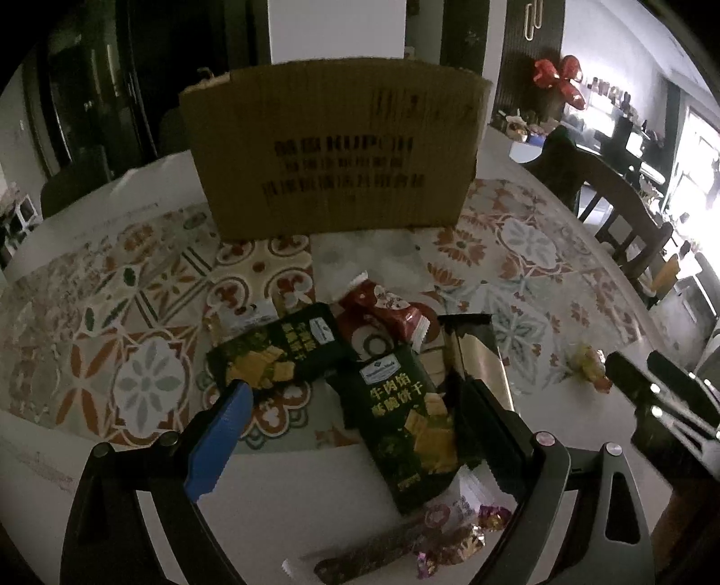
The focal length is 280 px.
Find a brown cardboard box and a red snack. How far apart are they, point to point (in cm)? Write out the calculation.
Brown cardboard box: pixel (298, 147), depth ~ 17.1 cm
Red snack: pixel (403, 319), depth ~ 16.6 cm
Difference across the image ~ 14.0 cm
Depth difference = 17.1 - 16.6 = 0.5 cm
Distance = sqrt(difference across the image**2 + depth difference**2) = sqrt(14.0**2 + 0.5**2) = 14.0 cm
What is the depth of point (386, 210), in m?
0.229
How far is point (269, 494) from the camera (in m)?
0.118
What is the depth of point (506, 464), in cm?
6.7
